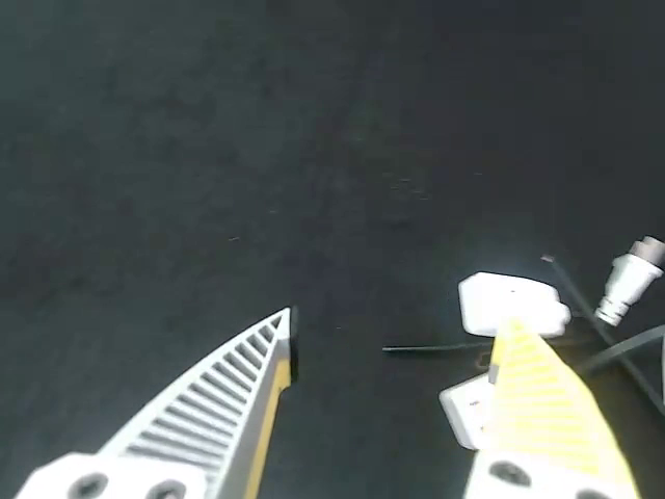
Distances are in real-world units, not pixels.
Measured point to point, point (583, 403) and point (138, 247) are 23.4 cm apart.
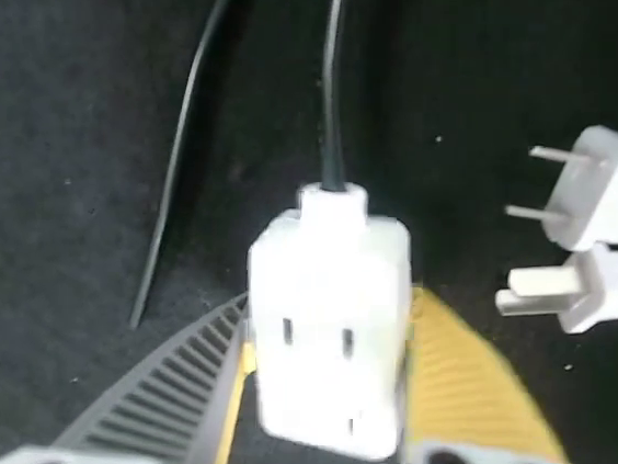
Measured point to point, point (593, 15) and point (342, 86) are 4.9 cm apart.
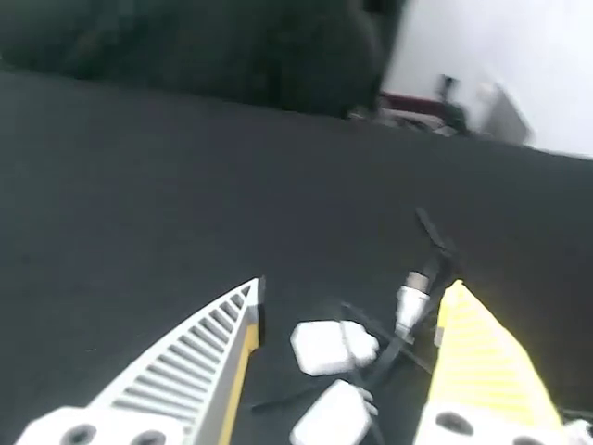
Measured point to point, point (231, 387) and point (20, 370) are 23.8 cm apart.
